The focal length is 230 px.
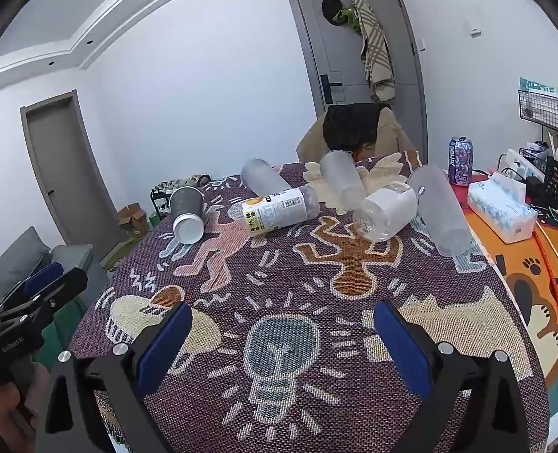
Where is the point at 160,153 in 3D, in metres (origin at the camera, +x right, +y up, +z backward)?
(-1.177, 0.737, -1.986)

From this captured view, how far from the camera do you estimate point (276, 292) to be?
0.933 ft

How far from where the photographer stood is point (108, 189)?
7.603 feet

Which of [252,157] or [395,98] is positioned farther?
[252,157]

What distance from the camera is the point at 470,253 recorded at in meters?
0.242

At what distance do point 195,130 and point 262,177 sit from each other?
1.664m

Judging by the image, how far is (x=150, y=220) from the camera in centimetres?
219.3

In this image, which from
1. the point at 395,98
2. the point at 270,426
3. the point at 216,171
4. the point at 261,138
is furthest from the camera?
the point at 216,171

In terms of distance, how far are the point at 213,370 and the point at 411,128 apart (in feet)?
6.389

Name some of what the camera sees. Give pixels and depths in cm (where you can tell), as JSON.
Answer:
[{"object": "drink can", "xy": [460, 161], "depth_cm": 39.1}, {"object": "tissue pack", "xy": [501, 207]}]

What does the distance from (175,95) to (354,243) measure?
206.8cm

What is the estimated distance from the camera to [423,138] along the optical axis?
4.911 ft

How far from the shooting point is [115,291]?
1.095 ft

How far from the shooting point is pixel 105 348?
232mm

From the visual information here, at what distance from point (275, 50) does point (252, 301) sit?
181.2 centimetres

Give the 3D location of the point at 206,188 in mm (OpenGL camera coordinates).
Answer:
(-211, 111, -640)

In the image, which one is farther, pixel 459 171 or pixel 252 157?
pixel 252 157

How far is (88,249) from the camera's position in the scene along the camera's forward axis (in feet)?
3.802
